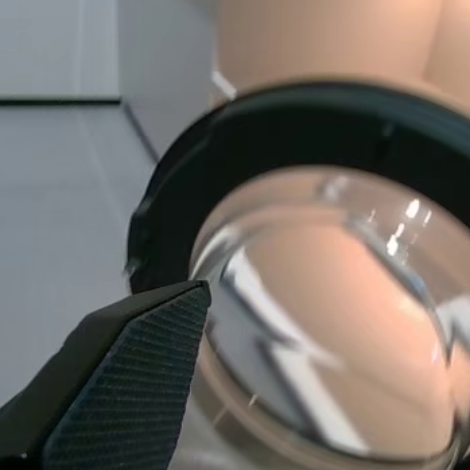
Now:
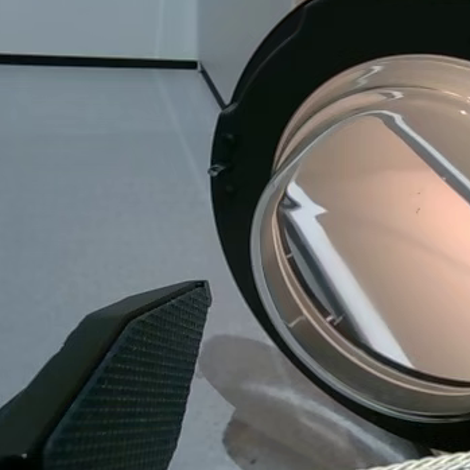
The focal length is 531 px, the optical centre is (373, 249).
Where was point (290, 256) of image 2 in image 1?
[216, 349]
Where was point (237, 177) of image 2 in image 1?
[155, 270]
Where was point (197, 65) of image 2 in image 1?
[120, 103]
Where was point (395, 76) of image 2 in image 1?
[305, 184]
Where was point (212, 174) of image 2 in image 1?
[130, 269]
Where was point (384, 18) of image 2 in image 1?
[291, 134]
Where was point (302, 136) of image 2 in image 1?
[216, 243]
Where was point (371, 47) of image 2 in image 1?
[279, 160]
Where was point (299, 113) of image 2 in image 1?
[213, 216]
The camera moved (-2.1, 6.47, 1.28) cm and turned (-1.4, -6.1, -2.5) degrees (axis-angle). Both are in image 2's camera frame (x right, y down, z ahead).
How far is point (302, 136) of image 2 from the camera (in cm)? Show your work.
Match in image 1: (216, 243)
Lens distortion: small
Without the rotation = (216, 243) rotated by (1.4, 6.1, 2.5) degrees = (276, 225)
Disparity in y = 225 - 136 = 89 px
Pixels from centre = 225 - 249 = -24 px
Depth = (focal length * move down - pixels from centre * move ahead) / disparity = (531 * 6.47 - (-24) * 1.28) / 89 = (3435.57 - (-30.72)) / 89 = 3466.29 / 89 = 38.9 cm
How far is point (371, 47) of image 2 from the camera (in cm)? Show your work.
Match in image 1: (279, 160)
Lens distortion: small
Without the rotation = (279, 160) rotated by (1.4, 6.1, 2.5) degrees = (340, 145)
Disparity in y = 145 - 47 = 98 px
Pixels from centre = 145 - 249 = -104 px
Depth = (focal length * move down - pixels from centre * move ahead) / disparity = (531 * 6.47 - (-104) * 1.28) / 98 = (3435.57 - (-133.12)) / 98 = 3568.69 / 98 = 36.4 cm
